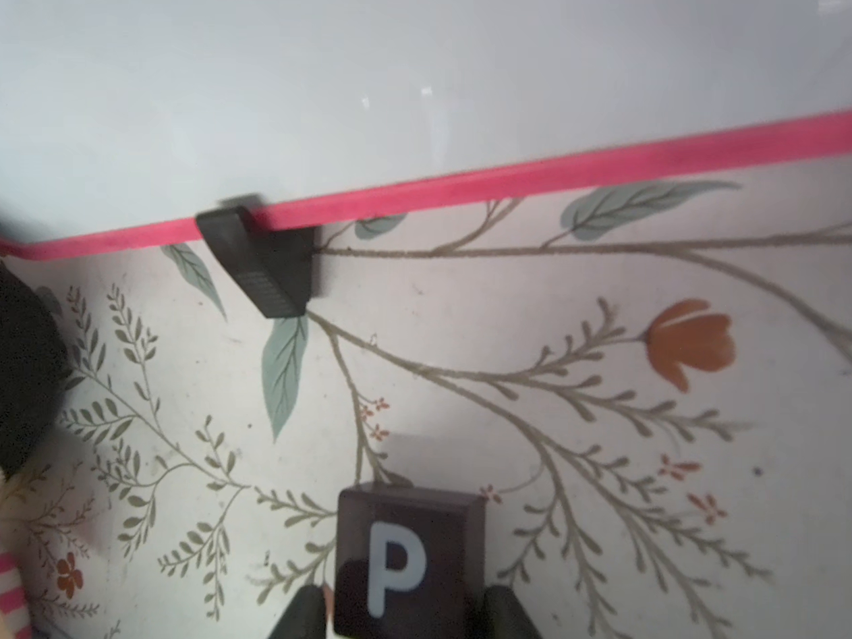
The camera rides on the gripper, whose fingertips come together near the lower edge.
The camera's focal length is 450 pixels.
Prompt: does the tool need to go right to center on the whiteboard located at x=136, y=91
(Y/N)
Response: N

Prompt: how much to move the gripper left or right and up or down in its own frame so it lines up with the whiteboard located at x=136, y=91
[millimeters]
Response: left by 55 mm, up by 92 mm

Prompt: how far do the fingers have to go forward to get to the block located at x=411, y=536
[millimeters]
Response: about 6 mm

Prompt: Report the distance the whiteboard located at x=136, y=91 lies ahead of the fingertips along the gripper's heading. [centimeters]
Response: about 4.1 cm

